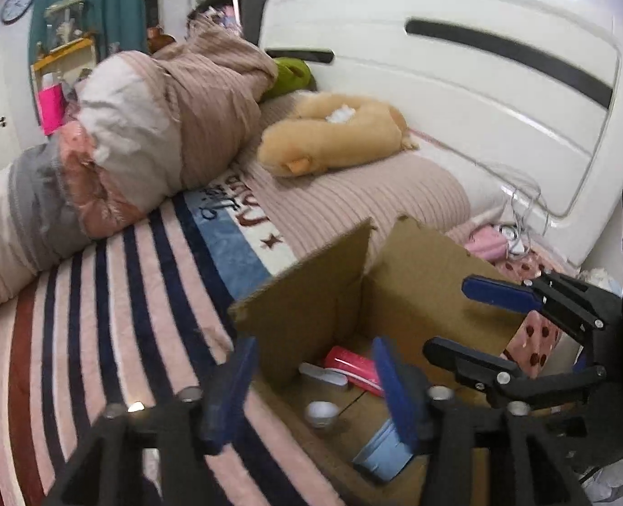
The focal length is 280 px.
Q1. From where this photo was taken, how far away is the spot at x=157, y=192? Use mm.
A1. 511 mm.

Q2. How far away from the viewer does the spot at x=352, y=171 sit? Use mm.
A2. 473 mm.

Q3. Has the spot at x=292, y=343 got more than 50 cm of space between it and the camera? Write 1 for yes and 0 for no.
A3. 0

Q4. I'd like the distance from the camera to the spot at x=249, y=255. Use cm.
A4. 44.9 cm.

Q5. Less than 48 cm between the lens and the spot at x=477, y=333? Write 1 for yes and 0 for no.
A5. 1

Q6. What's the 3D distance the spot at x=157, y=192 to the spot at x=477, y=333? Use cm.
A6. 59.2 cm.

